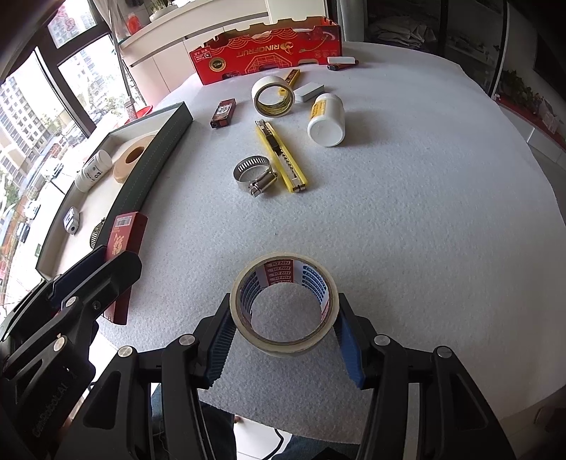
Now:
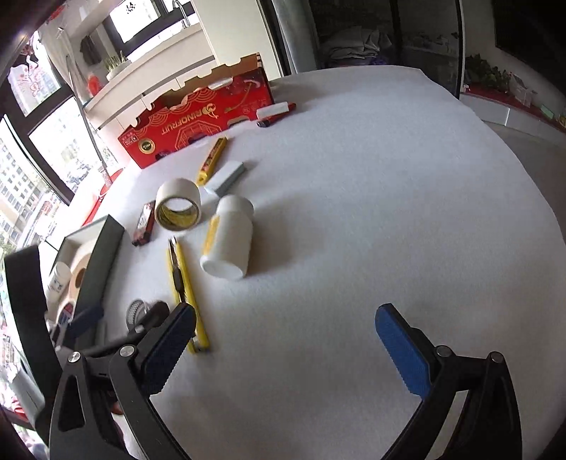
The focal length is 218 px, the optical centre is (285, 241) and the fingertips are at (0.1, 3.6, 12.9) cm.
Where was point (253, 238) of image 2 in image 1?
[345, 123]
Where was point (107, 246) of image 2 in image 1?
[176, 128]
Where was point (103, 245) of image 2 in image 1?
[173, 126]
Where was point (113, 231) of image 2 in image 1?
[183, 118]
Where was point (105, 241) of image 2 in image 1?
[175, 123]
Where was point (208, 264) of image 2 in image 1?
[318, 124]
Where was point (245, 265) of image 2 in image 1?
[344, 133]
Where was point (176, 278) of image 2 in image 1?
[271, 141]
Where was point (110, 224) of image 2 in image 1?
[182, 110]
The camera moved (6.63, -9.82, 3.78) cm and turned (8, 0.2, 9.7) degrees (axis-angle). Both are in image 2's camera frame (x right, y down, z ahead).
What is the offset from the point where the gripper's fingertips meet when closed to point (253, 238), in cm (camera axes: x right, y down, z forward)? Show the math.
Same point in image 1: (345, 123)
Lens distortion: too large to triangulate
Depth by eye ≈ 18.4 cm
Right of the camera = (x - centre x) · depth / focal length = (253 - 285) · 18.4 / 218 = -2.7 cm
Down from the camera = (y - centre y) · depth / focal length = (238 - 241) · 18.4 / 218 = -0.3 cm
Offset = (right, down, depth) - fingertips = (-2.7, -0.3, 18.4) - (0.1, 3.6, 12.9) = (-2.8, -3.9, 5.5) cm
If I closed now, would that point be between the fingertips? no
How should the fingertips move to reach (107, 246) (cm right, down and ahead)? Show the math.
Same point in image 1: (176, 128)
Lens distortion: too large to triangulate
Depth by eye ≈ 21.4 cm
Right of the camera ≈ -23.2 cm
Down from the camera ≈ 0.6 cm
Offset = (right, down, depth) - fingertips = (-23.2, 0.6, 21.4) - (0.1, 3.6, 12.9) = (-23.3, -3.0, 8.5) cm
If I closed now, would that point be between the fingertips? no
